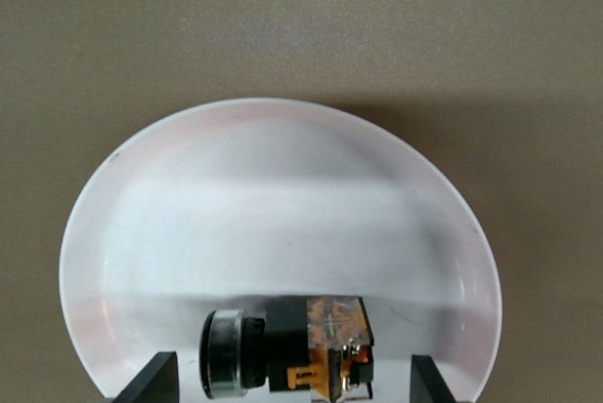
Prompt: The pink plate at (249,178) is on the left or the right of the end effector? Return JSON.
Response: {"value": "left"}

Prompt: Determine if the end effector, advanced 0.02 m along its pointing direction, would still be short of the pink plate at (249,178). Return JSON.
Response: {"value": false}

